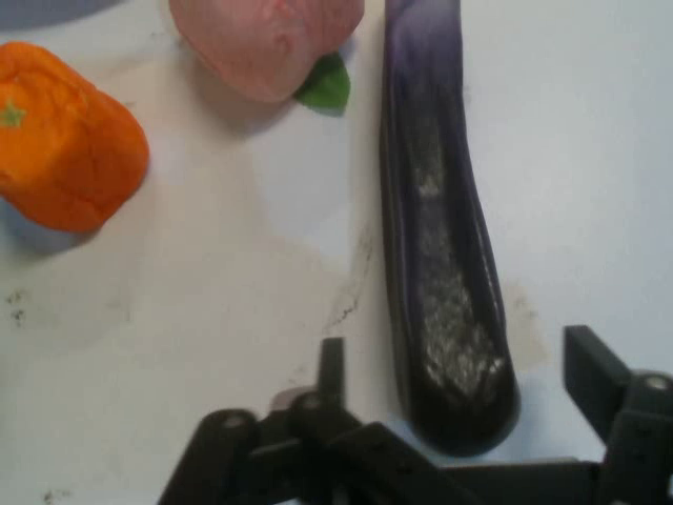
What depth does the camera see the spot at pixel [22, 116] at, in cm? roughly 21.2 cm
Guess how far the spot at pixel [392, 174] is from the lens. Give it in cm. roughly 22.4 cm
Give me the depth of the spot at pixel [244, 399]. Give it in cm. roughly 23.6 cm
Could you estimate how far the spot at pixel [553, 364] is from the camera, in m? roughly 0.231 m
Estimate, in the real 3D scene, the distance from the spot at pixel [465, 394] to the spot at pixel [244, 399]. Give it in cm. roughly 8.4 cm
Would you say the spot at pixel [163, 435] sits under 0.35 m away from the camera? yes
